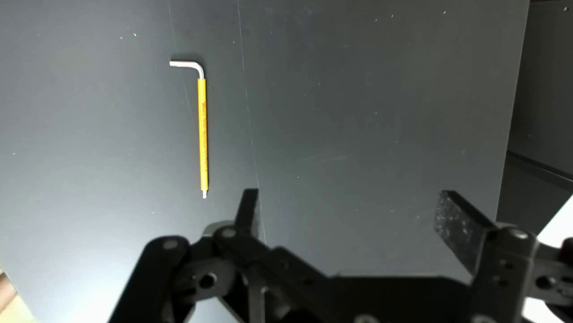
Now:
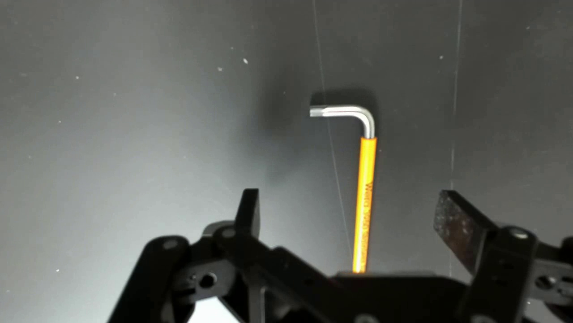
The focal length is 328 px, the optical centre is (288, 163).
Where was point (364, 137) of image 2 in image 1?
[199, 78]
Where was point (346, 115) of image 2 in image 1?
[189, 66]
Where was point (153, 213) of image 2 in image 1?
[80, 117]
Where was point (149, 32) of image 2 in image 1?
[81, 15]
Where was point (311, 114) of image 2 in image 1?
[170, 64]
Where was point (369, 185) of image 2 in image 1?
[204, 104]
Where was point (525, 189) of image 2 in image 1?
[284, 111]
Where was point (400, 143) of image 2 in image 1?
[219, 84]
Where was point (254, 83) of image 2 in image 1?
[139, 46]
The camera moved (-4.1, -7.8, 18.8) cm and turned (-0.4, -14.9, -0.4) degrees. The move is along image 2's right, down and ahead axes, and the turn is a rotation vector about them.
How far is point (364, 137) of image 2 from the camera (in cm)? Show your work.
In image 1: (199, 78)
Lens distortion: small
Without the rotation = (199, 78) rotated by (0.4, 14.9, 0.4) degrees = (287, 78)
Shift in x = 287 - 364 = -77 px
Pixels from centre = 287 - 288 = -1 px
Depth = (focal length × move right - pixels from centre × move ahead) / shift = (328 × (-4.1) - (-1) × 18.8) / (-77) = (-1344.8 - (-18.8)) / (-77) = -1326 / (-77) = 17.2 cm
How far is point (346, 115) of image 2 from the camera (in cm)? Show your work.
In image 1: (189, 66)
Lens distortion: small
Without the rotation = (189, 66) rotated by (0.4, 14.9, 0.4) degrees = (278, 67)
Shift in x = 278 - 346 = -68 px
Pixels from centre = 278 - 288 = -10 px
Depth = (focal length × move right - pixels from centre × move ahead) / shift = (328 × (-4.1) - (-10) × 18.8) / (-68) = (-1344.8 - (-188)) / (-68) = -1156.8 / (-68) = 17.0 cm
